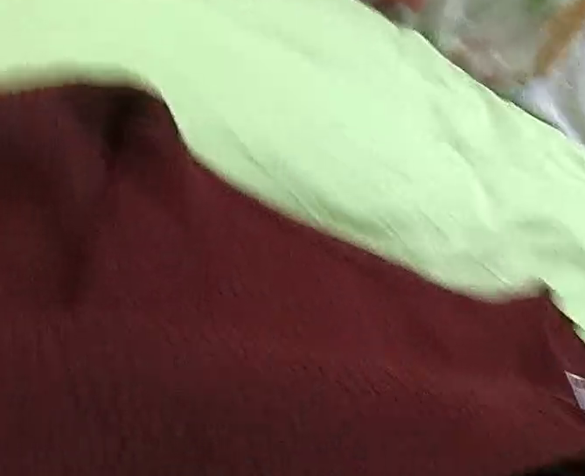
Out of pixel x=37, y=128 and pixel x=205, y=153, which one is the farther away? -> pixel x=205, y=153
Does pixel x=456, y=34 sit beyond the 8 inches mark from the camera? Yes or no? -> yes
I need to know which is nearer the camera, pixel x=415, y=106 or pixel x=370, y=319. -> pixel x=370, y=319
From the camera, how far is pixel x=457, y=316? Round it. -> 9 inches
Let me know the depth of pixel x=357, y=80. Round it. -> 12 inches
Measure how far pixel x=370, y=319 and pixel x=415, y=106 are from each other. Round it. -> 7 inches
